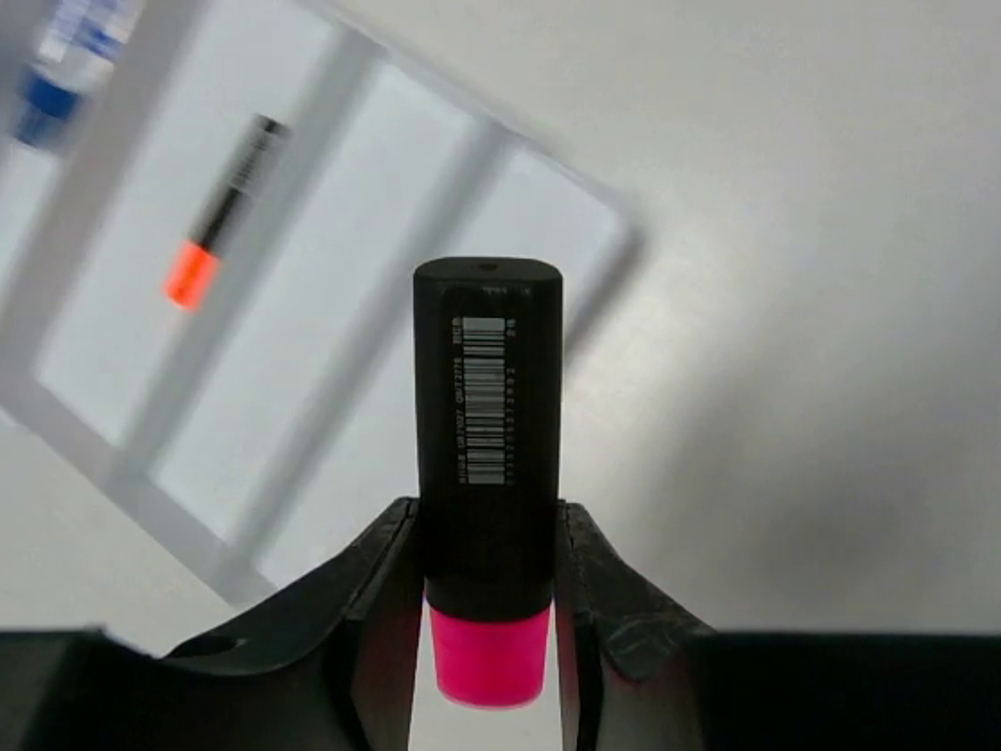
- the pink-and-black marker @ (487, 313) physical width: 25 mm.
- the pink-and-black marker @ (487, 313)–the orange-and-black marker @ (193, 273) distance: 309 mm.
